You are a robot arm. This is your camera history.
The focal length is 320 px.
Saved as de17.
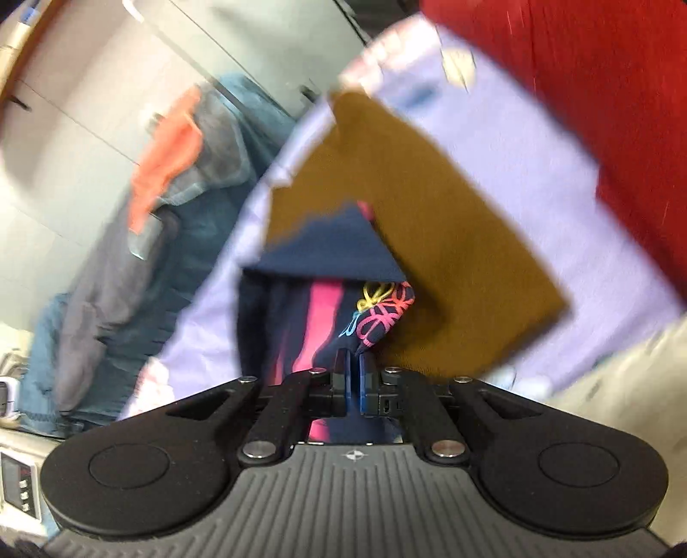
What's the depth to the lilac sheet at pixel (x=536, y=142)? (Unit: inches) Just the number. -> 6.8
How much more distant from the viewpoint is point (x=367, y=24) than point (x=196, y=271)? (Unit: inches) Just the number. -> 3.8
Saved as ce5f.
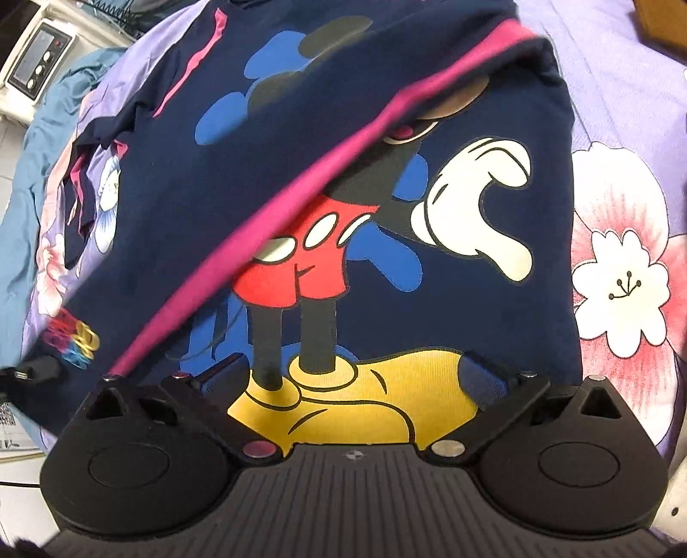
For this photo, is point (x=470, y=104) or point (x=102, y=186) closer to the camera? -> point (x=470, y=104)
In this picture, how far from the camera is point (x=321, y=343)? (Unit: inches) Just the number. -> 6.9
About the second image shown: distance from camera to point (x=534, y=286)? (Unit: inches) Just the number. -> 5.6
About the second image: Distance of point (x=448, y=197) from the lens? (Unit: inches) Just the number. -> 6.4
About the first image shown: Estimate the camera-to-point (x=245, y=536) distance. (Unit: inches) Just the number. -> 1.3
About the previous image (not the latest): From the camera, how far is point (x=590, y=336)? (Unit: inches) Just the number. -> 5.4
